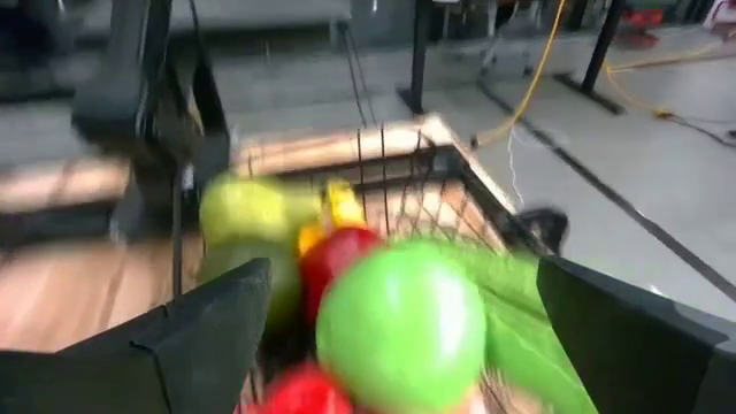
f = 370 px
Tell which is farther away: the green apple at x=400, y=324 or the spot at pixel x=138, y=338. the green apple at x=400, y=324
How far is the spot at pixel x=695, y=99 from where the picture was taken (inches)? 105.5 in
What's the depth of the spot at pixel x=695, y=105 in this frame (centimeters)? 261.5 cm
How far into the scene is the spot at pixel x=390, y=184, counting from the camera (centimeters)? 48.8 cm
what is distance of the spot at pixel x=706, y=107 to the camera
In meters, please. 2.583 m
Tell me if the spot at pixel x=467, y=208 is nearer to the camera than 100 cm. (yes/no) yes
